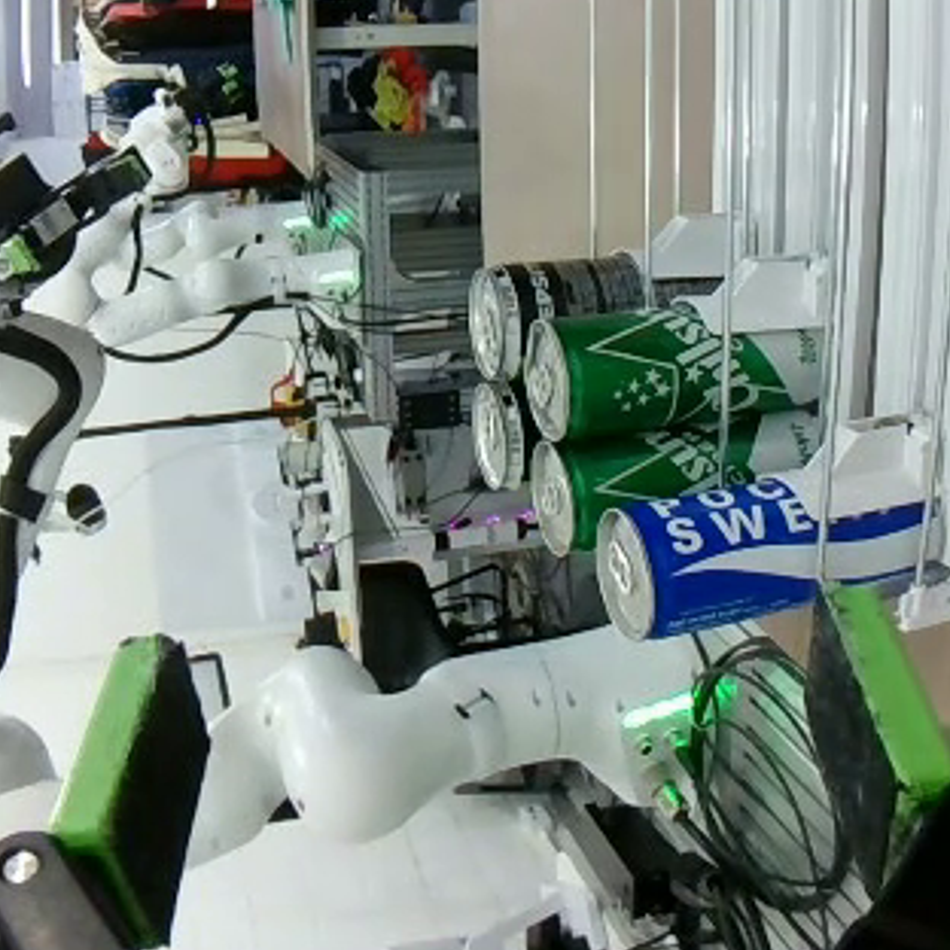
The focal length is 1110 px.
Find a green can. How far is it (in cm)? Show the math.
Pixel: (647, 366)
Opposite edges: (665, 307), (680, 425)
Size in the image = sqrt((680 - 665)^2 + (425 - 307)^2) = 119 px
Actual size ≈ 5.2 cm
Distance = focal length * actual size / size in the image = 1110 * 5.2 / 119 = 48.5 cm
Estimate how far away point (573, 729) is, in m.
0.957
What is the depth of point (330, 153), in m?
2.814
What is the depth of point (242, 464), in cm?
299.2
